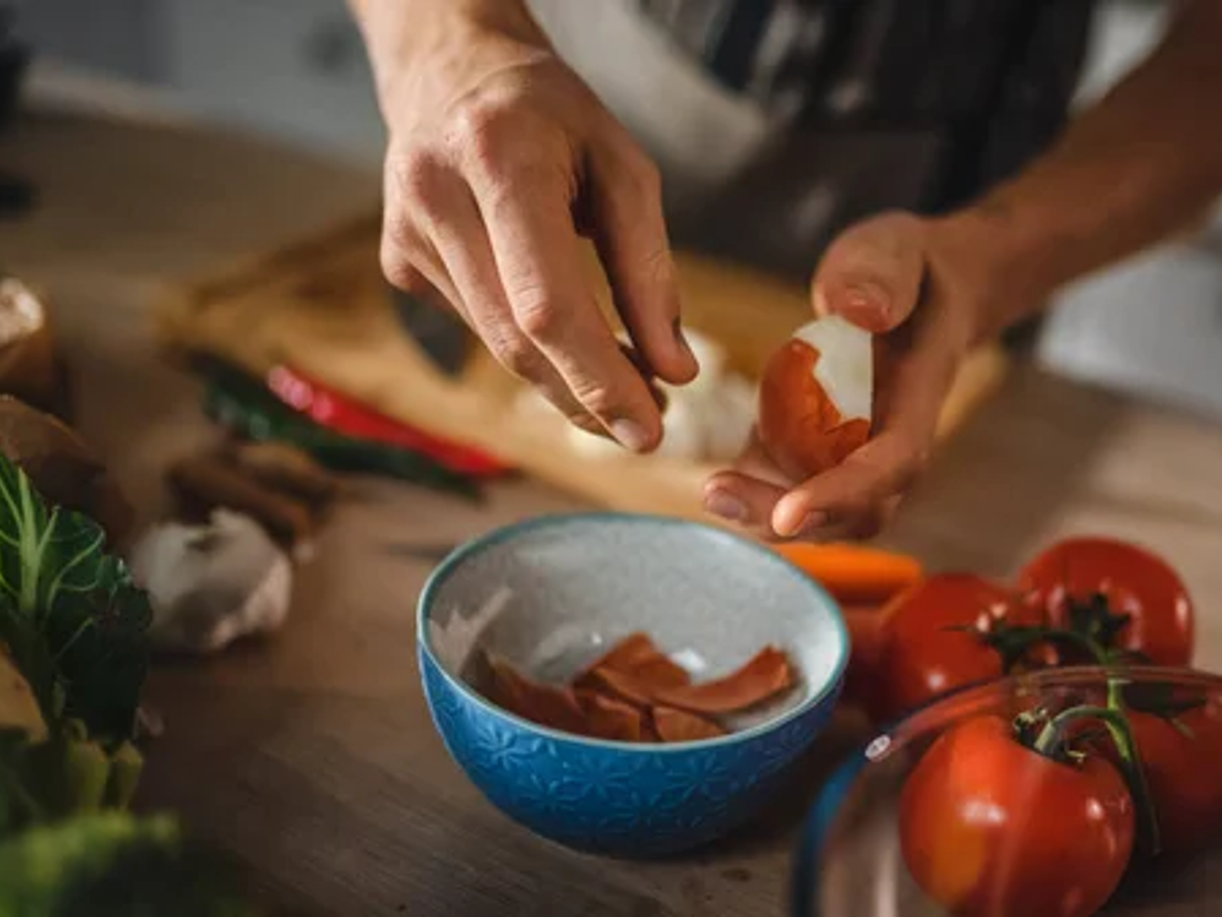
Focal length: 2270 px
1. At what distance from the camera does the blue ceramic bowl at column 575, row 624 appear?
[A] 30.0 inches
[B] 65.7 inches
A
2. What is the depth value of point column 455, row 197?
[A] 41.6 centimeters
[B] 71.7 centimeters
B
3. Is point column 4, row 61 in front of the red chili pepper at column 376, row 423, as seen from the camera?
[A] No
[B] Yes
A
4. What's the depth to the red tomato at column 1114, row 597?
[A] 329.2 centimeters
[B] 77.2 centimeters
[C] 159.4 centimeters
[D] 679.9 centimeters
B
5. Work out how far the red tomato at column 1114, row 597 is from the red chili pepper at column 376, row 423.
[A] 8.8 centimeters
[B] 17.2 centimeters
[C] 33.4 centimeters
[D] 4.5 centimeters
C
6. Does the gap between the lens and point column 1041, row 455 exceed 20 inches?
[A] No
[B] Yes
B
